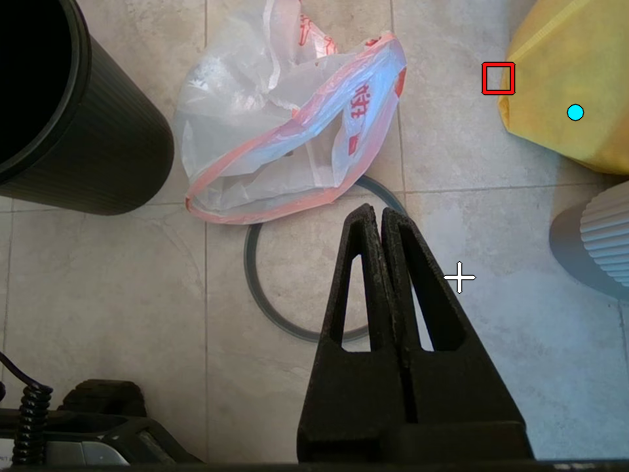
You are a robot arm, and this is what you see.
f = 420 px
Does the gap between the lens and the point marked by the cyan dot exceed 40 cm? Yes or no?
yes
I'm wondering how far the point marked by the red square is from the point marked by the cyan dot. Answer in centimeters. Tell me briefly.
Just about 17 cm.
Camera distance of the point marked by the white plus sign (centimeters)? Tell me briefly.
About 61 cm from the camera.
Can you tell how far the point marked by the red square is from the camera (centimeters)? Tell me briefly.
64 cm.
